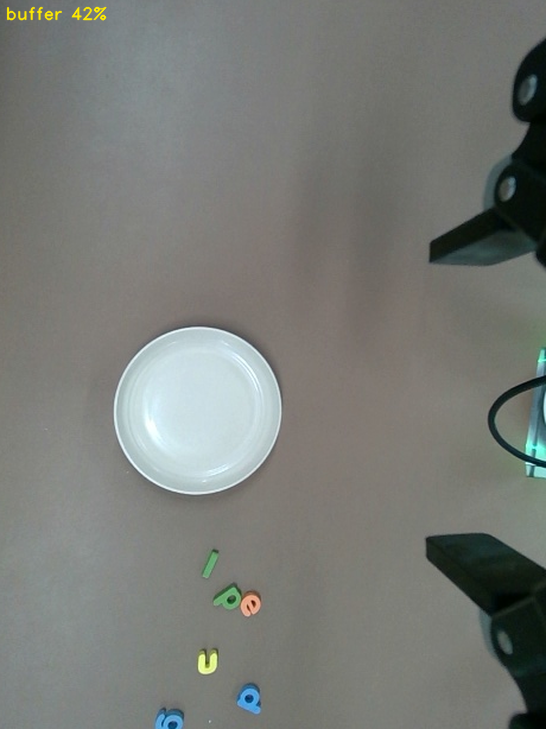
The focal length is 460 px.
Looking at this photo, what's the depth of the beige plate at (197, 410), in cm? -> I'd estimate 56.7 cm.
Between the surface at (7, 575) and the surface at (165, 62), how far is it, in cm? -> I'd say 64.4 cm.
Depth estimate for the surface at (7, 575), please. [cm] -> Maybe 51.9 cm.
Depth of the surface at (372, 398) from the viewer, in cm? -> That's 62.4 cm.
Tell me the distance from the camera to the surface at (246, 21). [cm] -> It's 59.5 cm away.
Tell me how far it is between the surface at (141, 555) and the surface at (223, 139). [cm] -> ~52.9 cm
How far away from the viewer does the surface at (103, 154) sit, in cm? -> Roughly 55.2 cm.
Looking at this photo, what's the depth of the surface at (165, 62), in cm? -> It's about 57.1 cm away.
